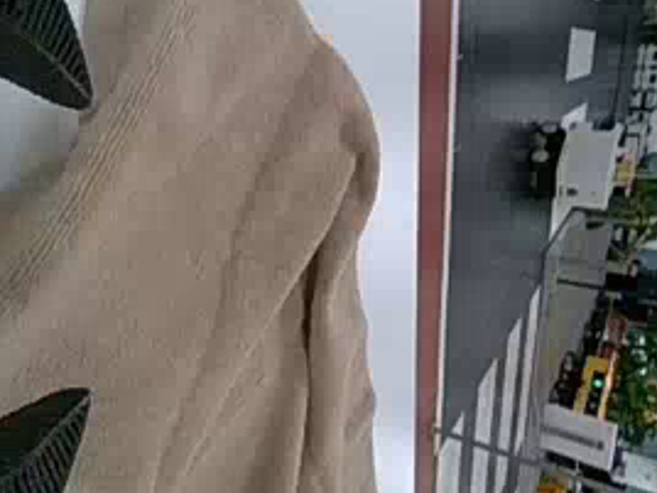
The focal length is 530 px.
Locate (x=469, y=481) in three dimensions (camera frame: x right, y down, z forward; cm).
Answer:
(116.9, 196.5, 445.7)

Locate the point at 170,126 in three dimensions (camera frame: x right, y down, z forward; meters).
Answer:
(-0.085, -0.064, 0.280)

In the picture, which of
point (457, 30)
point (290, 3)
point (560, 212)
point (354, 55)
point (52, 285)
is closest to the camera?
point (52, 285)

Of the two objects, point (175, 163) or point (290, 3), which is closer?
point (175, 163)

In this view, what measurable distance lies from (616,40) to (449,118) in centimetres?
728.0

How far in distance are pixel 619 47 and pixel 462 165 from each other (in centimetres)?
728.5

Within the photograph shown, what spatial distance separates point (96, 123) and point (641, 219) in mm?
8903

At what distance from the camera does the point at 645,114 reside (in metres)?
11.720

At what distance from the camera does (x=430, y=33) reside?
2.588 m

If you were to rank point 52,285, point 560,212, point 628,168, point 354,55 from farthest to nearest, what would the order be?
point 628,168
point 560,212
point 354,55
point 52,285

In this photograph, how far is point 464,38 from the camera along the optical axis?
3.058 m

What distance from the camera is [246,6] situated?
31.4cm

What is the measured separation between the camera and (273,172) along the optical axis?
0.355 meters

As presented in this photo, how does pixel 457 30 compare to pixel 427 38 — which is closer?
pixel 427 38

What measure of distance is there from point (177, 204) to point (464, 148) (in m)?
3.207

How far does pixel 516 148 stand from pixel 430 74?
2052mm

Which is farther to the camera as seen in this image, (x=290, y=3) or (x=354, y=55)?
(x=354, y=55)

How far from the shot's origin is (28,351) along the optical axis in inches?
9.31

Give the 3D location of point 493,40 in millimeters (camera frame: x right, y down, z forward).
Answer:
(1074, -1343, 3502)

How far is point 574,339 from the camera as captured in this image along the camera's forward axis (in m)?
9.000

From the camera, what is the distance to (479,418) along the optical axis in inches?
180.04

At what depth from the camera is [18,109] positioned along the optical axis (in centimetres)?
21.8

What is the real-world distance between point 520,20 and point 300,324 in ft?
13.904
